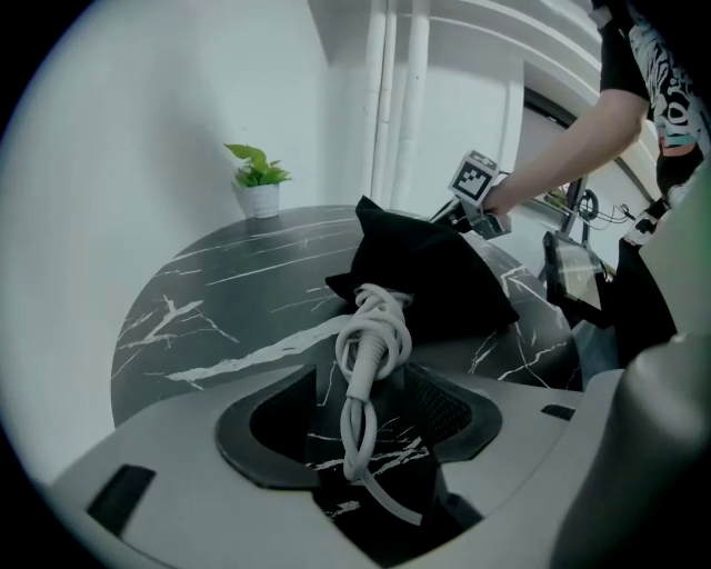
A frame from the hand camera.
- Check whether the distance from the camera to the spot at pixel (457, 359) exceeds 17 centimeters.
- no
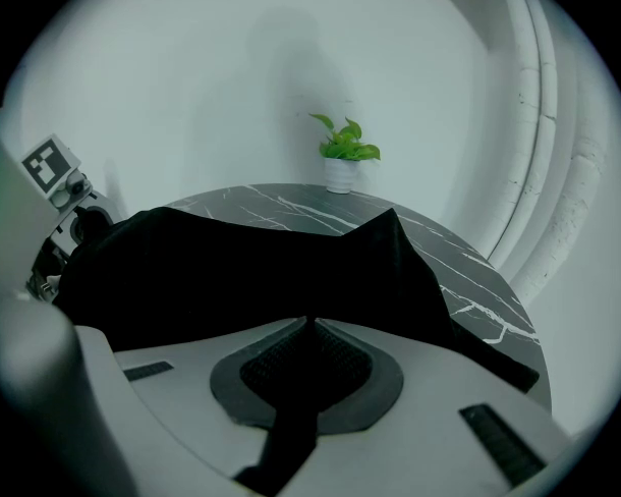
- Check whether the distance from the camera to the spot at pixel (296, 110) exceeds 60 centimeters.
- no
